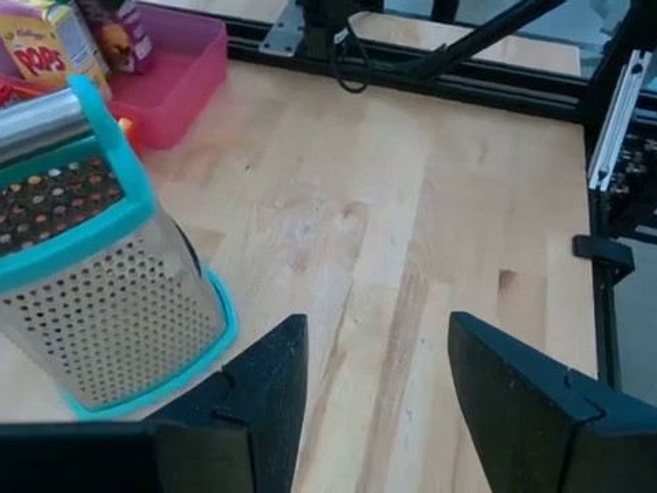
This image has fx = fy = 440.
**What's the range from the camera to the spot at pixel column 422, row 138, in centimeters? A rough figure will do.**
55cm, roughly.

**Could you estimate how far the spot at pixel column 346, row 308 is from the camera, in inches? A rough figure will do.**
I'd estimate 16in.

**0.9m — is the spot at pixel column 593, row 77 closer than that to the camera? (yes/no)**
yes

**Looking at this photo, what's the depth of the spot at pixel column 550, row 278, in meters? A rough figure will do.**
Estimated at 0.44m.

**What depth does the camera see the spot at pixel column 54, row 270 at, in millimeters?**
Roughly 231mm from the viewpoint.

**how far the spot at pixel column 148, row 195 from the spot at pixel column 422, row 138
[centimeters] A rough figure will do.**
It's about 38cm.

